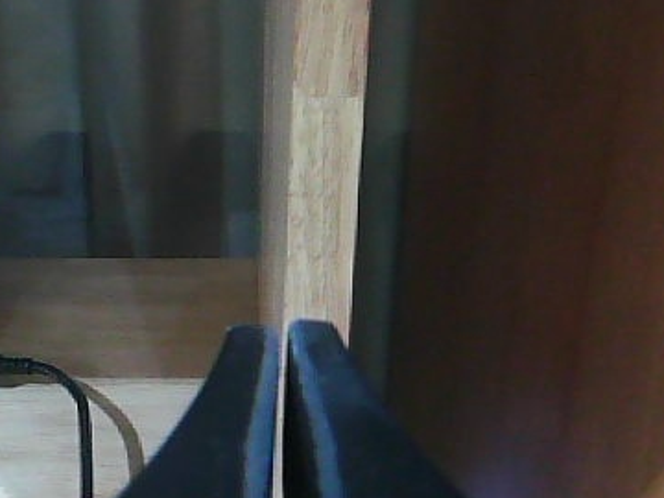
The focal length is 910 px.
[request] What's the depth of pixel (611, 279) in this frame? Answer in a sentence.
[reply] The range from the camera to pixel (611, 279) is 41.9 cm.
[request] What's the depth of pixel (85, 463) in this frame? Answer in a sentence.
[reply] The photo places pixel (85, 463) at a depth of 38.3 cm.
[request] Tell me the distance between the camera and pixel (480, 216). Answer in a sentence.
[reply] In camera coordinates, pixel (480, 216) has a depth of 57.4 cm.
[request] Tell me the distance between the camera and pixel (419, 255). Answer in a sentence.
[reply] Pixel (419, 255) lies at roughly 70.2 cm from the camera.
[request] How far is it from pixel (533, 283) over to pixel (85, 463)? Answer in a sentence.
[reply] The distance separating pixel (533, 283) and pixel (85, 463) is roughly 24.6 cm.
